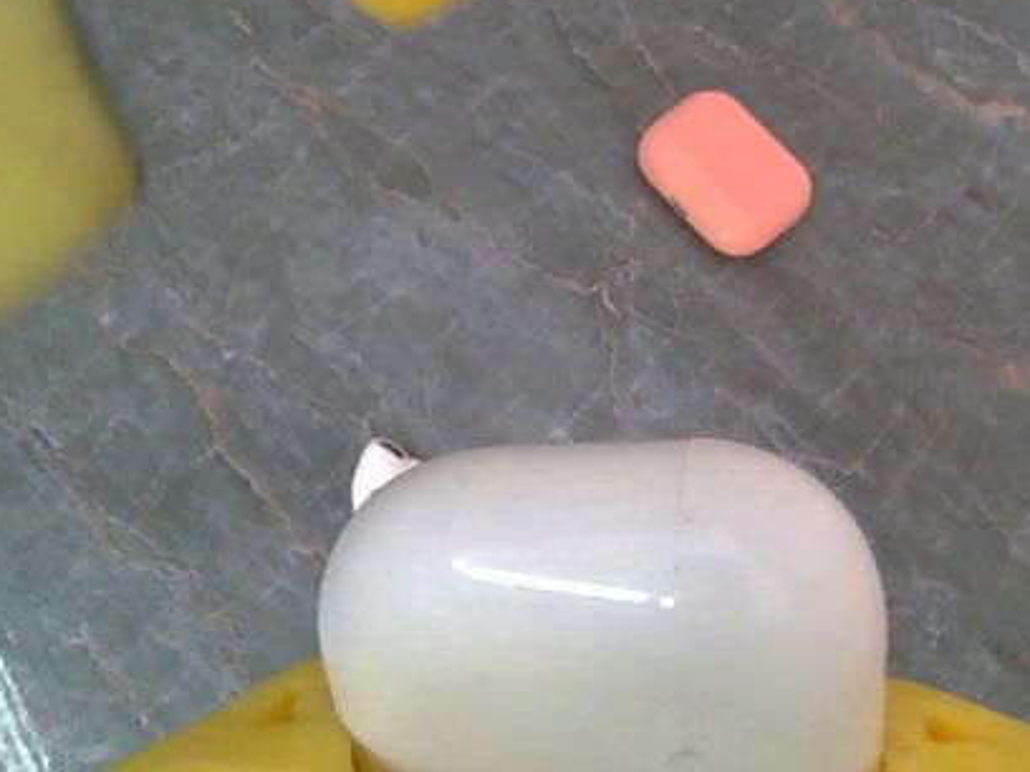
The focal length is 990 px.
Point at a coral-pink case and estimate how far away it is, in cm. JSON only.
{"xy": [725, 172], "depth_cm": 34.3}
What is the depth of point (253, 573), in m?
0.293
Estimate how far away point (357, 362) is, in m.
0.320
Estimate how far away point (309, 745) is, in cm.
7.5
